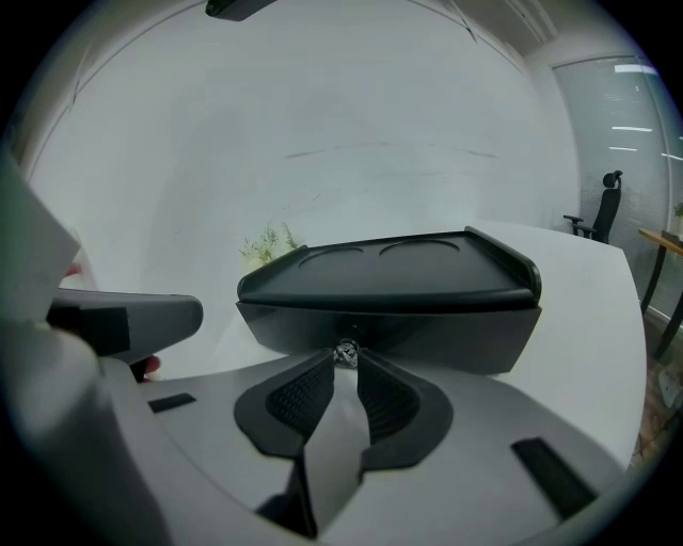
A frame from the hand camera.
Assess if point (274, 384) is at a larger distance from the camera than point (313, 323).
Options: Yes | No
No
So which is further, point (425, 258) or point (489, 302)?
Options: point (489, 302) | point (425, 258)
point (425, 258)
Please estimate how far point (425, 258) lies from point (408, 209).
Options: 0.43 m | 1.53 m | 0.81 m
0.43 m
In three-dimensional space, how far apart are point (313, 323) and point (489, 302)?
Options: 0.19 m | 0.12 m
0.12 m
